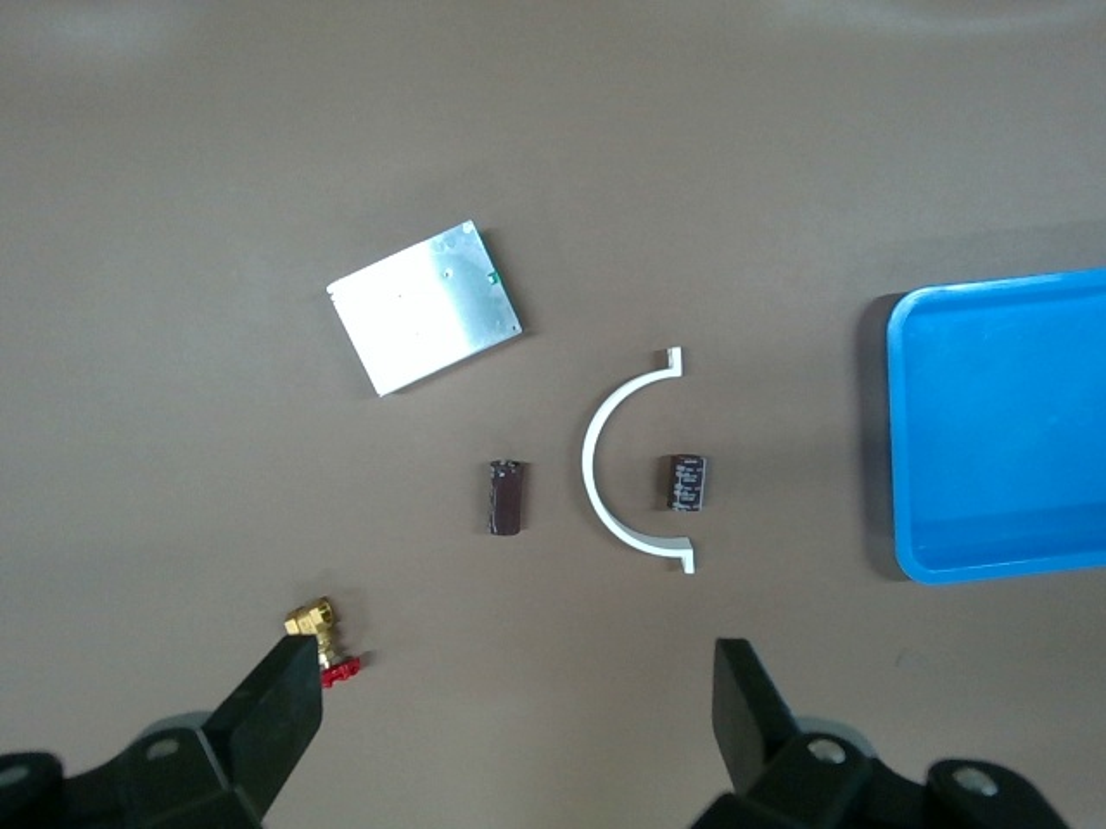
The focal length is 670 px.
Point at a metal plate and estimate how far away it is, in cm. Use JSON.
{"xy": [424, 310], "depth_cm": 54.4}
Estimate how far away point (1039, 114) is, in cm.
57.9
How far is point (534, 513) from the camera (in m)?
0.61
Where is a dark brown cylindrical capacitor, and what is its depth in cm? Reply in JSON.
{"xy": [505, 517], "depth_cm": 58.0}
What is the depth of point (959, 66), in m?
0.57
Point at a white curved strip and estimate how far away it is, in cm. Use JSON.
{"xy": [669, 548], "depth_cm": 59.3}
